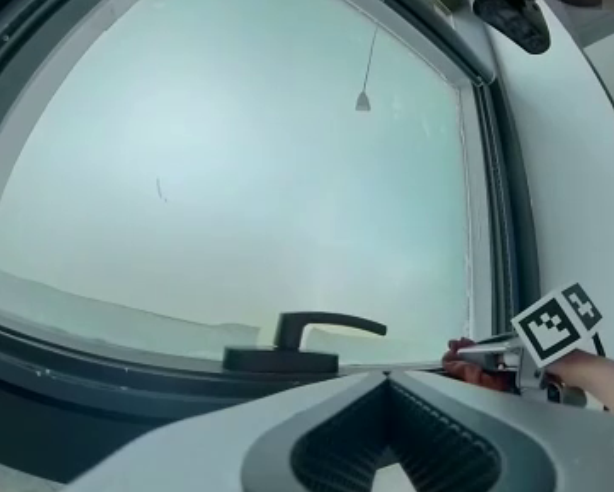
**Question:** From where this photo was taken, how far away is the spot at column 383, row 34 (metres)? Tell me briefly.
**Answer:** The range from the camera to the spot at column 383, row 34 is 0.50 m.

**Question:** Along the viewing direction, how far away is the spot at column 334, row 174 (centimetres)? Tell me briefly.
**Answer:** From the lens, the spot at column 334, row 174 is about 36 cm away.

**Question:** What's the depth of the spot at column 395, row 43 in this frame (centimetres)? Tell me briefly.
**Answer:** The depth of the spot at column 395, row 43 is 52 cm.

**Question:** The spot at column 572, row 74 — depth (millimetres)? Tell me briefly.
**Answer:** The range from the camera to the spot at column 572, row 74 is 352 mm.

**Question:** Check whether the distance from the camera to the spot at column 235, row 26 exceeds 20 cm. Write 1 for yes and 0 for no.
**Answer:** 1

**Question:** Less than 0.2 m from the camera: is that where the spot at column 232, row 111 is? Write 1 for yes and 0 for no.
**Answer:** 0

